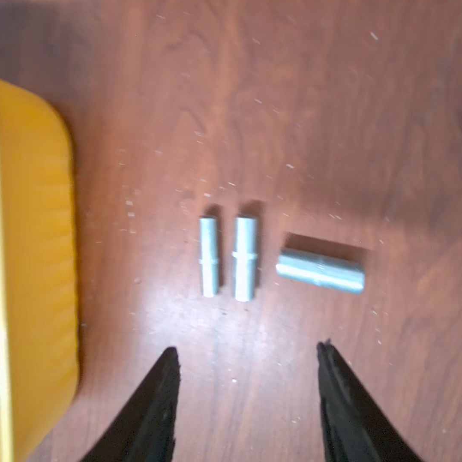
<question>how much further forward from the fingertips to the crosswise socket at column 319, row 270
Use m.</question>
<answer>0.065</answer>
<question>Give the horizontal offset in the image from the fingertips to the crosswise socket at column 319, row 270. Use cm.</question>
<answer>right by 3.5</answer>
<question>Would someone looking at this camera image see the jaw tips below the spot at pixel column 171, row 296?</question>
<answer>yes</answer>
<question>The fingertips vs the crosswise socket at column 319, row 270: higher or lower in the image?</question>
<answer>lower</answer>
